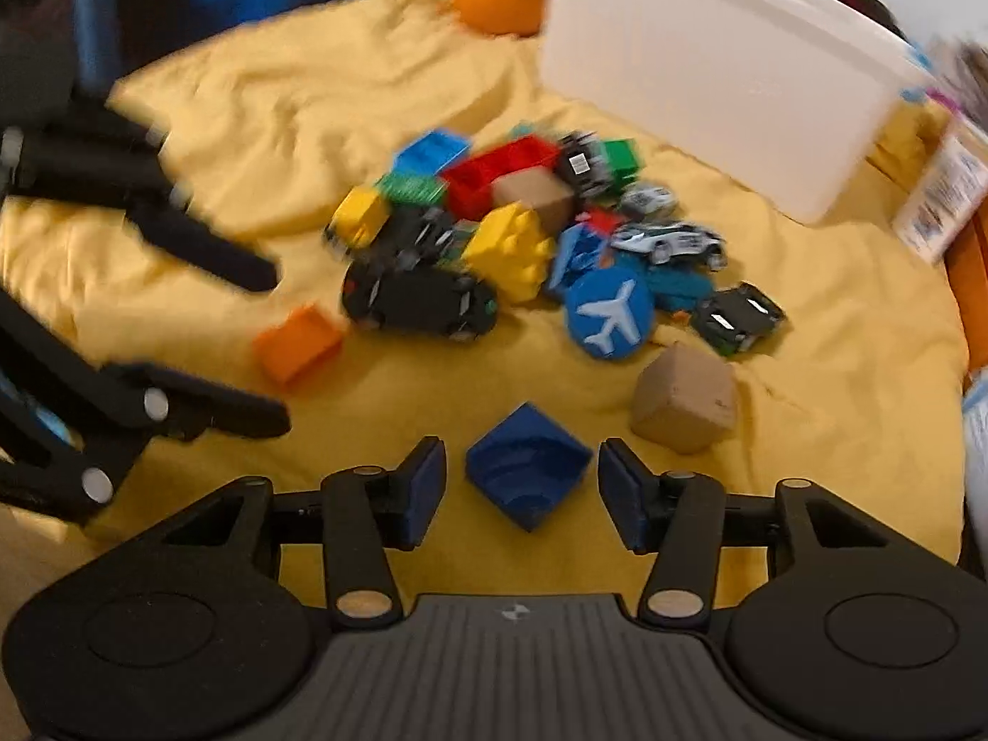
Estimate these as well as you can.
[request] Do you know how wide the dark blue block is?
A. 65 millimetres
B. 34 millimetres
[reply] B. 34 millimetres
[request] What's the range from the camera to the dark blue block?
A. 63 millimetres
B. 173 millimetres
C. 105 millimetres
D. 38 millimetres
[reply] B. 173 millimetres
